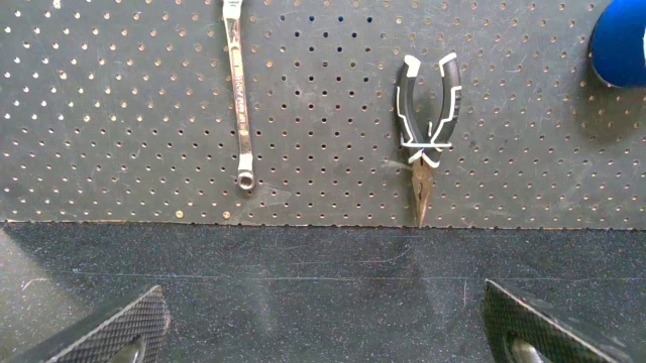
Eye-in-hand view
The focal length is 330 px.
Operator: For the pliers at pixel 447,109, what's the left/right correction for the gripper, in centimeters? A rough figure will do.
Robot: right by 10 centimeters
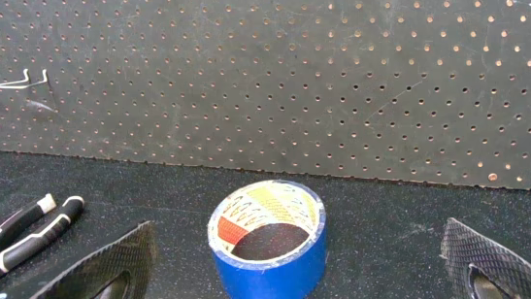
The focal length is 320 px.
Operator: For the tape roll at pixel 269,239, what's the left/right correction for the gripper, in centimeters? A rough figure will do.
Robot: left by 3 centimeters
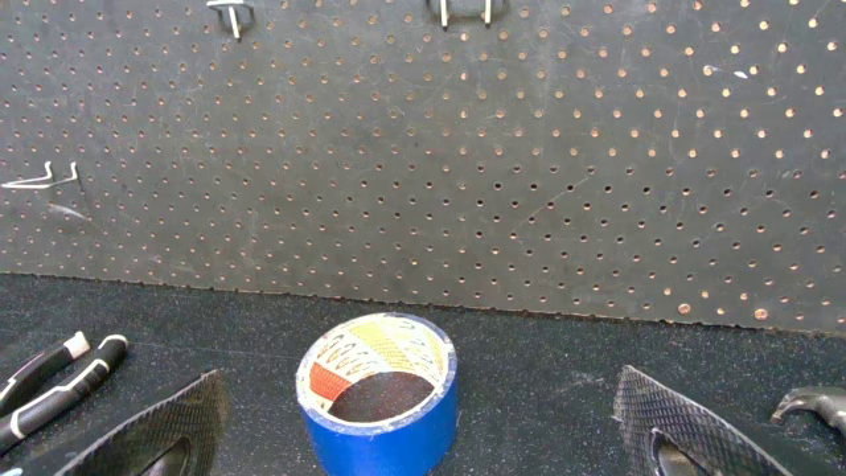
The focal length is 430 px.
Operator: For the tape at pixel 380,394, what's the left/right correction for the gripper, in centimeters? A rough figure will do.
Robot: left by 3 centimeters
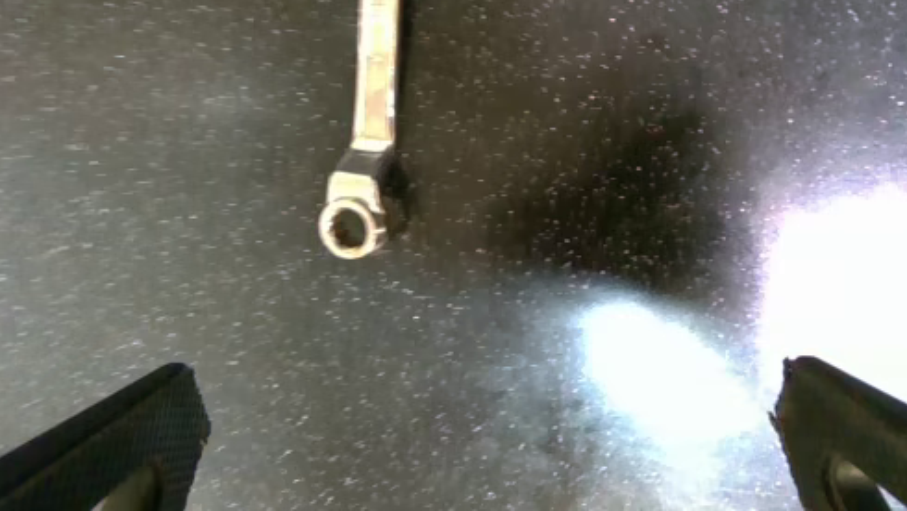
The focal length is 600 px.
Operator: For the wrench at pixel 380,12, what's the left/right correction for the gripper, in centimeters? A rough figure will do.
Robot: left by 3 centimeters
